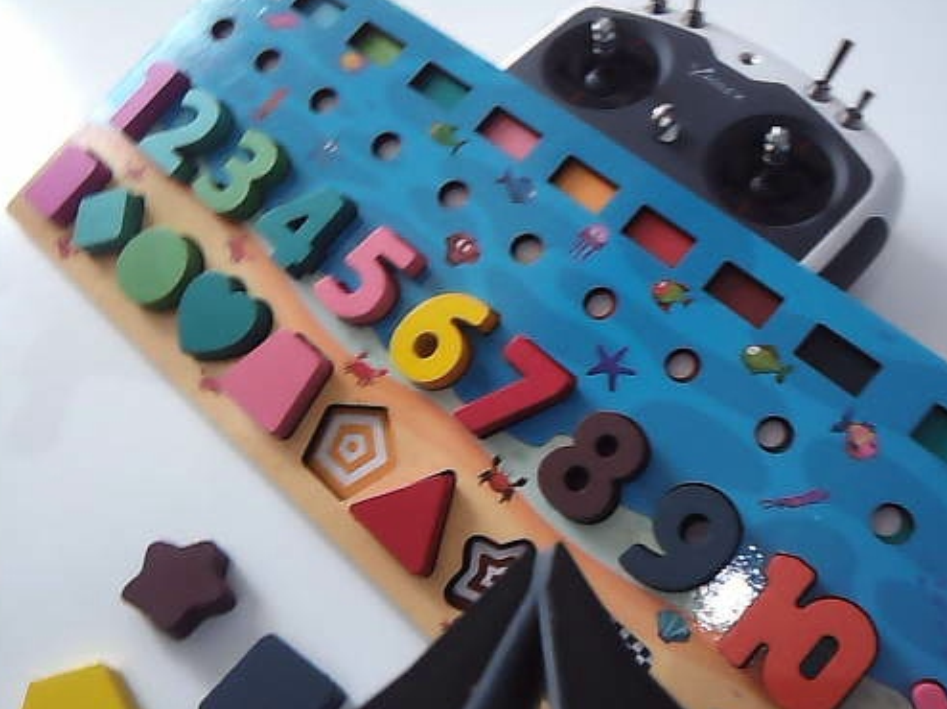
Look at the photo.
How broad is the star cut-out at (177, 589)?
A: 0.060 m B: 0.033 m
B
How far from the camera would you say the remote controller at (758, 135) is?
A: 0.161 m B: 0.234 m C: 0.342 m D: 0.110 m
C
What distance separates the dark navy cube from the camera?
A: 0.276 m B: 0.438 m
A
